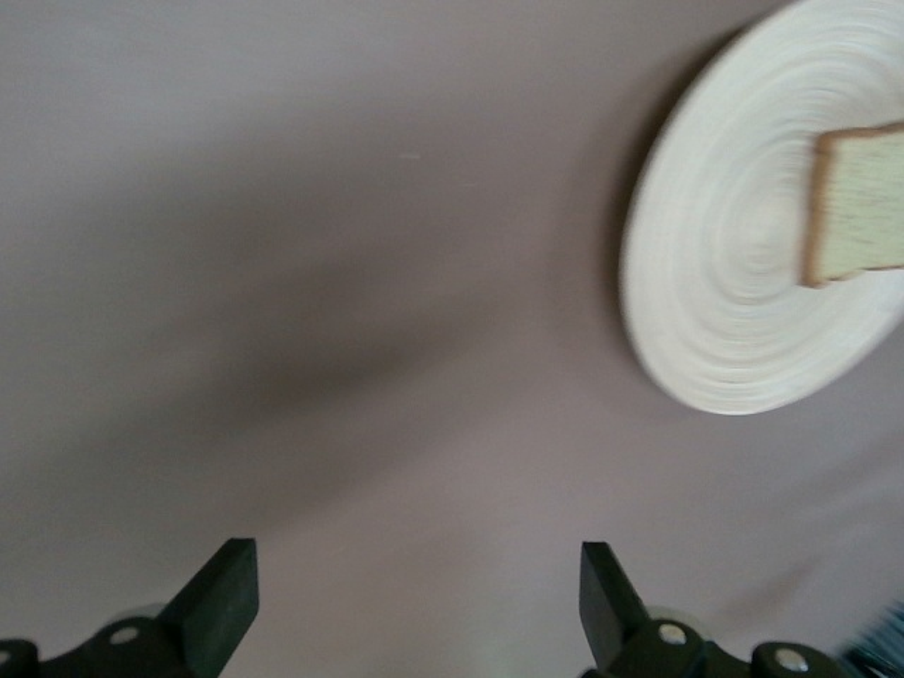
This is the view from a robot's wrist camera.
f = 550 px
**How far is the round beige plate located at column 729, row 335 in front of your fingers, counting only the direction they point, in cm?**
27.3cm.

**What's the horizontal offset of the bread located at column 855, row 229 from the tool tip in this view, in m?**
Right by 0.313m.

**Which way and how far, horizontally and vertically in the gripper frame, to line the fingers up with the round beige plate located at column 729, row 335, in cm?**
Right by 22.6cm and up by 4.6cm.

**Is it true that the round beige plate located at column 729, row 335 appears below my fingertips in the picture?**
No.

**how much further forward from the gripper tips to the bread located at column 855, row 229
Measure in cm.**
26.1cm.

